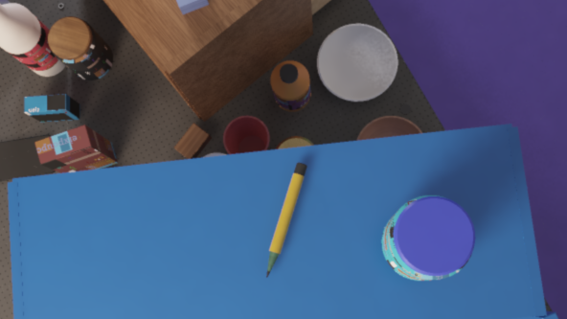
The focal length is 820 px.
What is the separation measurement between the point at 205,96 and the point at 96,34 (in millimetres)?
224

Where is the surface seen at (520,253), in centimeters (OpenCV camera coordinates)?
(21.8, 8.6, 77.0)

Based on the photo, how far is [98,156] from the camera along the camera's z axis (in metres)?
1.379

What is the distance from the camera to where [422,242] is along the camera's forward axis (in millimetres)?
658

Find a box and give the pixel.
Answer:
(76,150)

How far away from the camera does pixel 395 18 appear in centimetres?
212.8

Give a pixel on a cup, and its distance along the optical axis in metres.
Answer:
(246, 135), 1.458 metres

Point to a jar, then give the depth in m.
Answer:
(80, 48), 1.359 m

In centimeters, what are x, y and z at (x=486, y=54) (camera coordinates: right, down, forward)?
(51.1, -26.6, 210.2)

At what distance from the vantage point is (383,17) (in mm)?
2130

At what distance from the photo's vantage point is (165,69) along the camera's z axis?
3.759ft

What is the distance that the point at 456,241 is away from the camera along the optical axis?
0.657 meters

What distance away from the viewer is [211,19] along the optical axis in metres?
1.153

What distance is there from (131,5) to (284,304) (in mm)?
569

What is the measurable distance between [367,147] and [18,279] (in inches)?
14.16

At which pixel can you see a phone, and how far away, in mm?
[9,160], 1477 mm

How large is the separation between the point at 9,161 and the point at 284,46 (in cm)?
54.0

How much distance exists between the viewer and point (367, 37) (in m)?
1.472
